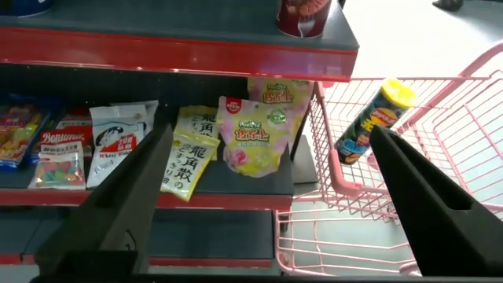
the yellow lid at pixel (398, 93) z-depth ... 460 millimetres
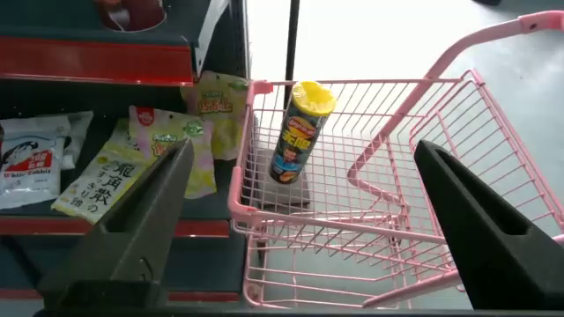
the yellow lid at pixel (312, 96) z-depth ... 434 millimetres
